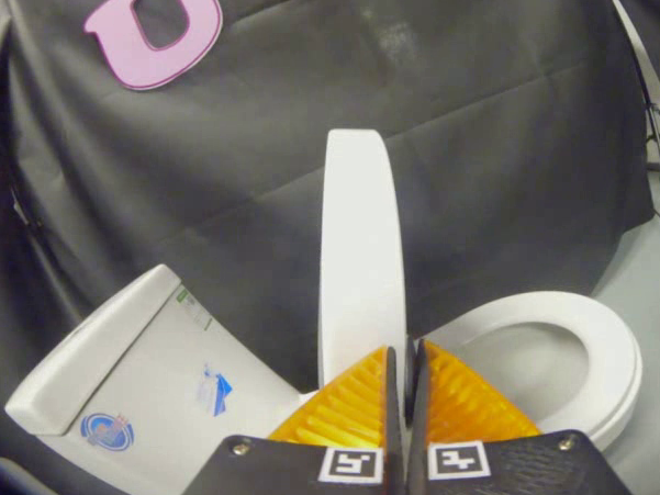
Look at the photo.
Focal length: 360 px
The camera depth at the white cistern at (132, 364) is 286 mm.
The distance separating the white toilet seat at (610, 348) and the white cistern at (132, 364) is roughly 480 mm.
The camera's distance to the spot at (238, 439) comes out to 79 mm.
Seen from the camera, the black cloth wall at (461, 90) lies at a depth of 614 mm.
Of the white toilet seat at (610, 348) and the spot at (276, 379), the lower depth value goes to the white toilet seat at (610, 348).
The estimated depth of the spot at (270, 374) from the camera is 522 mm.
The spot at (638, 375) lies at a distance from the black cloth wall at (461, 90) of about 643 mm.
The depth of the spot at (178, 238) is 734 mm.
